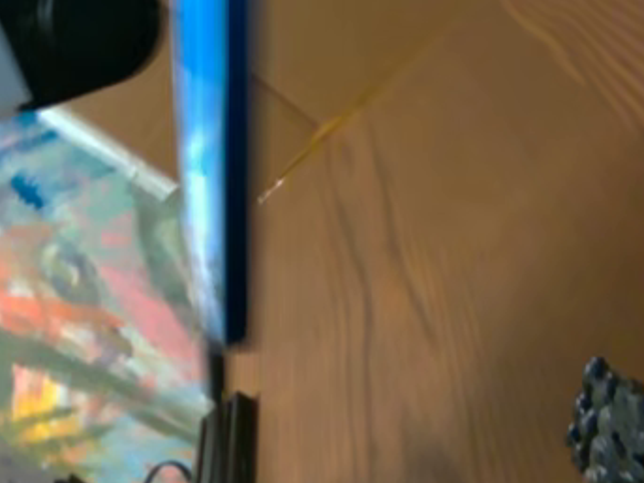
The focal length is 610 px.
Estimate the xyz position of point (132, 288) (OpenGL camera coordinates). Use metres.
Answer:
(-0.323, -0.080, -1.009)

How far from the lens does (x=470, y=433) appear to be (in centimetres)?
38.3

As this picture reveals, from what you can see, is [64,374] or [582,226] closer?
[582,226]

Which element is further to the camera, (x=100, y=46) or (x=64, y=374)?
(x=64, y=374)

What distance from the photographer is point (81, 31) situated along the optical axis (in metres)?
0.22

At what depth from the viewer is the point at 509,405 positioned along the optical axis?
373 millimetres

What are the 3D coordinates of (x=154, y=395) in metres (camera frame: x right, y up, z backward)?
(-0.329, -0.301, -1.175)

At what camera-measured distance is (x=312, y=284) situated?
630 mm

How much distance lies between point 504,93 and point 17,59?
1.428 feet

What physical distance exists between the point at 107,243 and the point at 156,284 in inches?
4.35

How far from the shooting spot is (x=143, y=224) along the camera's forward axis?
36.69 inches

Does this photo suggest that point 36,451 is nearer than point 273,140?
No

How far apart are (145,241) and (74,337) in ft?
0.90

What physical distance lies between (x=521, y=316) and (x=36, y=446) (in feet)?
3.98

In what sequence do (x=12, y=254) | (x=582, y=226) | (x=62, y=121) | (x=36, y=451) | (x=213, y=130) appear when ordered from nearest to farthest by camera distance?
(x=213, y=130) → (x=582, y=226) → (x=62, y=121) → (x=12, y=254) → (x=36, y=451)

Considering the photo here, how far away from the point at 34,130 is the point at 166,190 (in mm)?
207

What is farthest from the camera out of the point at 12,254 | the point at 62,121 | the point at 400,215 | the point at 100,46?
the point at 12,254

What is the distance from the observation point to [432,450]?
1.303 feet

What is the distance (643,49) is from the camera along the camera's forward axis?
1.475ft

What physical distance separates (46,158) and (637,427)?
901 millimetres

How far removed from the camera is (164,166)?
86.2 centimetres

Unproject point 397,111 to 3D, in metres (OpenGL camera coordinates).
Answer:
(0.082, 0.146, -0.695)

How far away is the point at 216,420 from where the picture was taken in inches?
23.05
